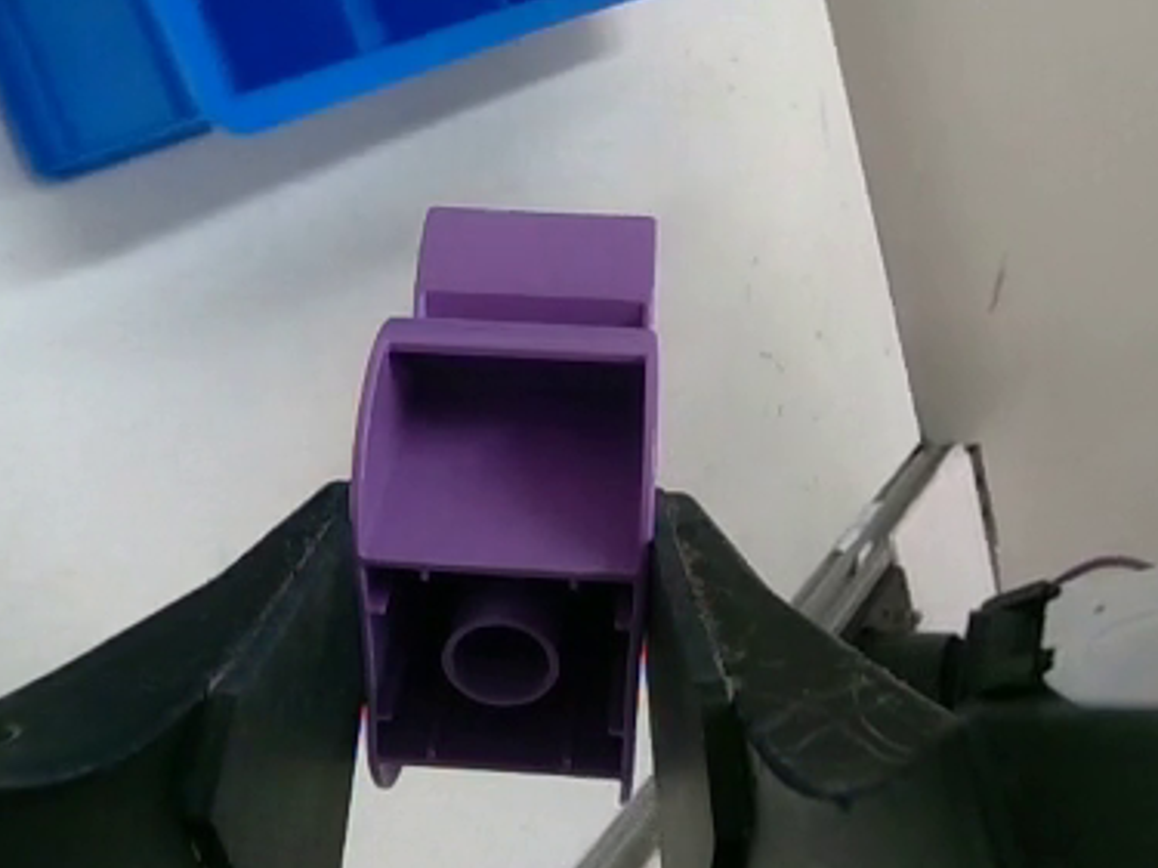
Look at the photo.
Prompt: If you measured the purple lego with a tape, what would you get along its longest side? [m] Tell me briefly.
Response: Based on the photo, the length of the purple lego is estimated at 0.072 meters.

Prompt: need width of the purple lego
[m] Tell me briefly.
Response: The purple lego is approximately 0.033 meters in width.

